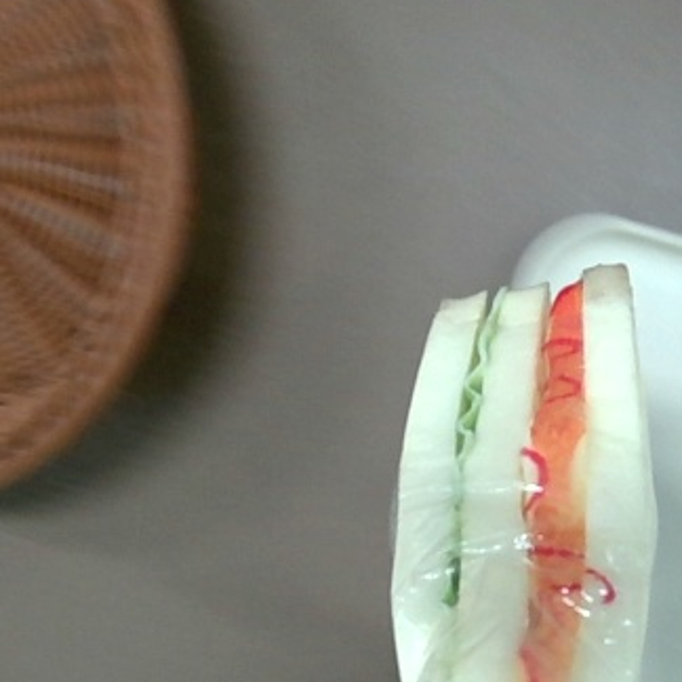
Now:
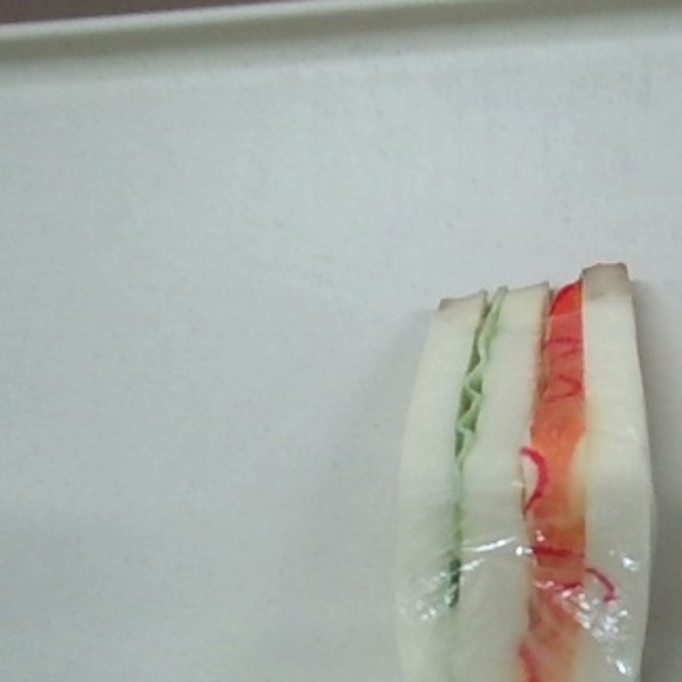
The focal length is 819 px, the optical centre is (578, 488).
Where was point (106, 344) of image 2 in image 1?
out of view
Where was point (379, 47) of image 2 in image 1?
out of view
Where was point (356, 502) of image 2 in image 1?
out of view
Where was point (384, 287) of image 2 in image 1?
out of view
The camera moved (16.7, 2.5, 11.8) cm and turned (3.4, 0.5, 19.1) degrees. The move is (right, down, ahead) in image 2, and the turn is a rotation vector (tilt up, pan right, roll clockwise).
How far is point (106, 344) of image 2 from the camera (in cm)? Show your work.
In image 1: out of view, so can't triangulate
Depth by eye ≈ 21.9 cm
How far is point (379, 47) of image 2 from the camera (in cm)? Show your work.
In image 1: out of view, so can't triangulate
Depth by eye ≈ 20.3 cm
